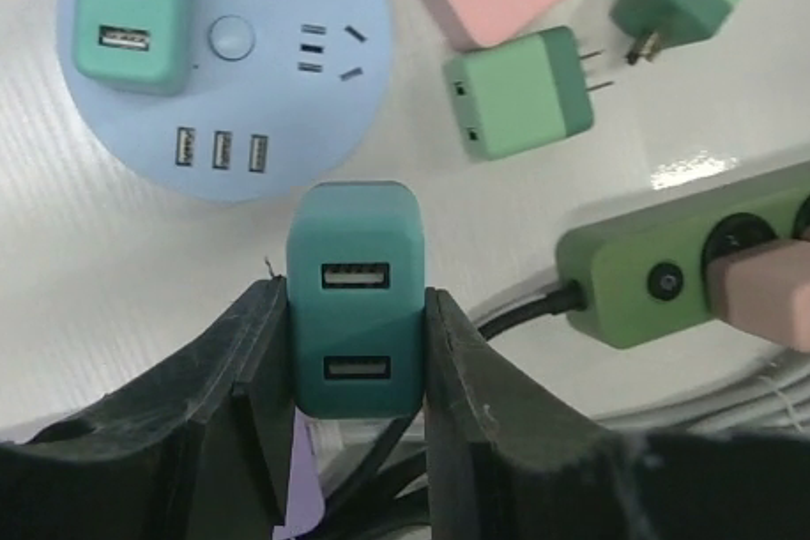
Prompt: If the green power strip at pixel (635, 262) is dragged toward the teal plug at pixel (358, 248), which side of the green power strip at pixel (635, 262) trails, left or right?
Response: Right

Prompt: Suppose a toss meant for the teal plug at pixel (358, 248) hit the green power strip at pixel (635, 262) instead. Did it go wide to the right or left of the target, as seen by the camera?
Response: Right

Prompt: If the camera were level and pointing due south, would the round blue socket hub at pixel (282, 94) be toward the east or west?
Response: East

Prompt: Moving at the same steady speed straight from the camera, which could the gripper reach first, the round blue socket hub at pixel (282, 94) or the teal plug at pixel (358, 248)?
Response: The teal plug

Prompt: Is the sign of range_to(the green power strip at pixel (635, 262)) minus range_to(the teal plug at pixel (358, 248)) negative or positive?
Response: Positive

